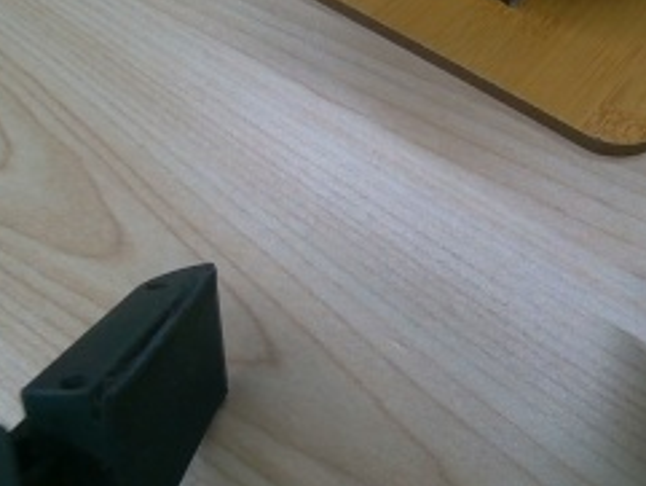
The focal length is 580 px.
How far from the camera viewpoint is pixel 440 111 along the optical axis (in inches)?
5.14

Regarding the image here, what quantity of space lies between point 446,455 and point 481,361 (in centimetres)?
1.8

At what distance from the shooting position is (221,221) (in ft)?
0.399

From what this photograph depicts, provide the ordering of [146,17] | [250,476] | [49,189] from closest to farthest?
[250,476]
[49,189]
[146,17]

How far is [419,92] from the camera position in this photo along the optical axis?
0.440ft

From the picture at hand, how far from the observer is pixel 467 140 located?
0.126 metres

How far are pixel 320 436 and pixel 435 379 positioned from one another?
0.022m

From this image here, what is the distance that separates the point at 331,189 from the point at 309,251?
0.015 meters

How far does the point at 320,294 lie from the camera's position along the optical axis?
0.111 metres

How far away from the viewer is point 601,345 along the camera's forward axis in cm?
9.9

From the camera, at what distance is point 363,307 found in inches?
4.28

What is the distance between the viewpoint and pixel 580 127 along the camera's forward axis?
120 millimetres

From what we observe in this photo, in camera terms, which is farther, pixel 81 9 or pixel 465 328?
pixel 81 9

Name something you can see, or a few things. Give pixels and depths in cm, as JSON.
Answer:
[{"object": "coaster", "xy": [580, 22], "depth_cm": 13.6}]

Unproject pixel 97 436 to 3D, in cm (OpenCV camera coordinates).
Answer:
(-2.2, 1.9, 6.1)

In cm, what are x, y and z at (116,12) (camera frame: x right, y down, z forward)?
(-5.2, -5.9, 15.8)

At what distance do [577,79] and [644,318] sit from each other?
0.058m

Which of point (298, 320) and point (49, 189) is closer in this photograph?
point (298, 320)
